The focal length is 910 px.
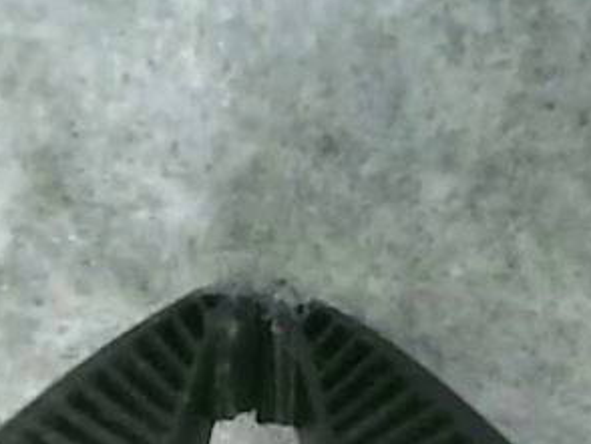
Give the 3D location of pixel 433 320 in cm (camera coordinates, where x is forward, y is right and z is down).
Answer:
(14.0, 2.1, 1.5)

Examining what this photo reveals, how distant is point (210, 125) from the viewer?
0.429 feet

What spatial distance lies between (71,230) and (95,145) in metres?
0.013

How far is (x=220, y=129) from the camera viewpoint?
0.430ft

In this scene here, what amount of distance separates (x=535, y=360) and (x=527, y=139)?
0.034 metres

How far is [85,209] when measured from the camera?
13.4 centimetres

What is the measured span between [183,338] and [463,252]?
0.154 feet

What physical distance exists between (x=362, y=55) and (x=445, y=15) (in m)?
0.013

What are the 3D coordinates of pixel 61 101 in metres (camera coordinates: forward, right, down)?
(0.129, -0.033, -0.017)

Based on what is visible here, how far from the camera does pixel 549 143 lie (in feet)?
0.442

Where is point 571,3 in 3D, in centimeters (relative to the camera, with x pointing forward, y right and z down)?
(13.0, 4.0, -3.2)

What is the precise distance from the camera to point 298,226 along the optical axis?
13.4 cm

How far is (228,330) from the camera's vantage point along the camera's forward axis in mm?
117

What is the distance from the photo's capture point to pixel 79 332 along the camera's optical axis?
0.138 metres

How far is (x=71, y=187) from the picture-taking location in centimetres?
13.3

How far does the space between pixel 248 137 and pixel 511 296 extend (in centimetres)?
4.7

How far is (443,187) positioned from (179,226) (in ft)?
0.130

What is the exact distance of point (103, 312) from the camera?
13.8 cm
